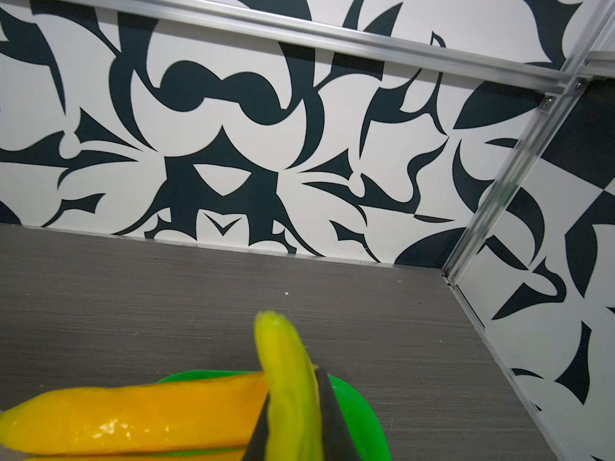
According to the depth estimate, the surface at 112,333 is 15.7 inches from the camera.
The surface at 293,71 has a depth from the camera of 17.8 inches.
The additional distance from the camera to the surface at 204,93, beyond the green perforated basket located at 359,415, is 7.1 inches.
